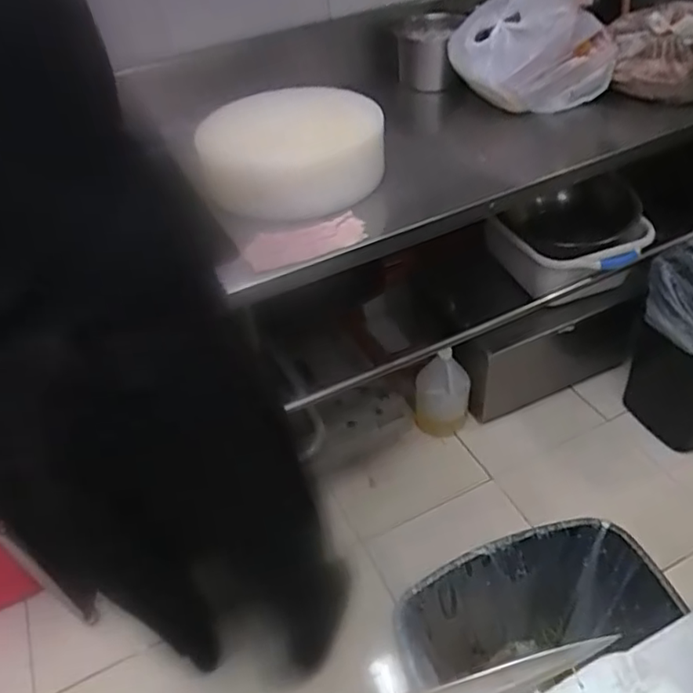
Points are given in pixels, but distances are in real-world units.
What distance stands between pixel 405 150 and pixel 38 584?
1289mm

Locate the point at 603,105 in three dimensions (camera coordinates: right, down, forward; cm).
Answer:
(56.5, -53.0, 132.8)

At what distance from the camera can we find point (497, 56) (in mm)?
1262

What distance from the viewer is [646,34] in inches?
51.87

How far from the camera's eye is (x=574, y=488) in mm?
1507

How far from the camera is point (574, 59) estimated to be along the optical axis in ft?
4.148

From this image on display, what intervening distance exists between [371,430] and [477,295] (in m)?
0.433

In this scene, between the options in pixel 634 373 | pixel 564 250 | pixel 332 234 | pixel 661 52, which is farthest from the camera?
pixel 634 373

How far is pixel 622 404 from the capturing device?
1.688 m

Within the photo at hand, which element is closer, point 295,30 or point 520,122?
point 520,122

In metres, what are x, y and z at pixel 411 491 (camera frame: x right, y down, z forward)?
(0.170, 0.378, 1.547)

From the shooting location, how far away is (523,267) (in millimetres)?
1443

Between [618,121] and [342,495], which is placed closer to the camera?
[618,121]

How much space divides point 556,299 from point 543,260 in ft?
0.318

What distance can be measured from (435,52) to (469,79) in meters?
0.168

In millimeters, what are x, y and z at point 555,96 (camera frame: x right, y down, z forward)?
(451, -540, 1302)

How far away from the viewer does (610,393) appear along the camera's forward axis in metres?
1.715

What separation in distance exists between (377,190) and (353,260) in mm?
200

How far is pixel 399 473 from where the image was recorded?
156.5cm

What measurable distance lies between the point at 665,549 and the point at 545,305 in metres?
0.623

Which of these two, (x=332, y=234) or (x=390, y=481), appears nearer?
(x=332, y=234)

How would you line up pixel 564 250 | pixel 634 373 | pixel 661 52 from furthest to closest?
pixel 634 373 → pixel 564 250 → pixel 661 52

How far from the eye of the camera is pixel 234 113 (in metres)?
1.205
